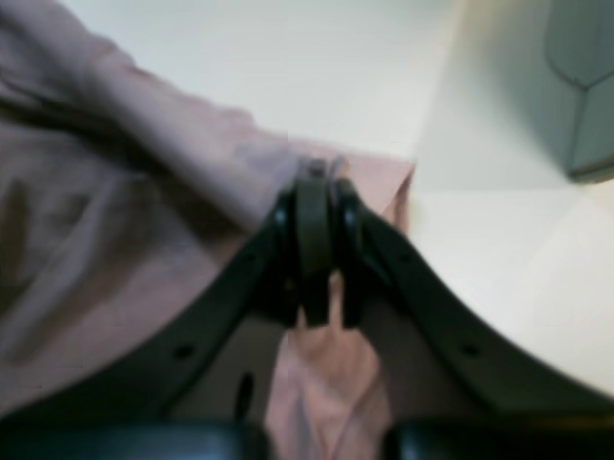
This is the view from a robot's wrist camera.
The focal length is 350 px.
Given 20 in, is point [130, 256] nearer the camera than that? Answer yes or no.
Yes.
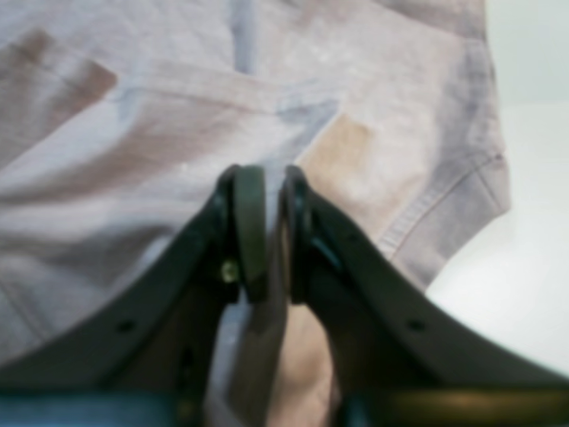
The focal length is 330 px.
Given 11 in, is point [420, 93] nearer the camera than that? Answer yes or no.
Yes.
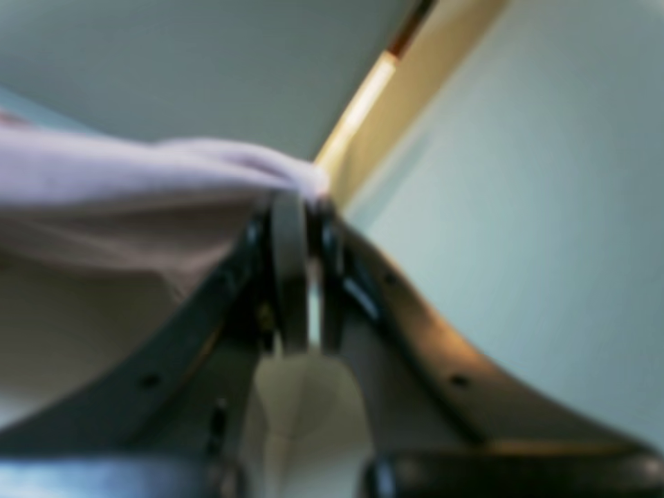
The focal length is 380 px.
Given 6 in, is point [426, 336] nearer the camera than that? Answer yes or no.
Yes.
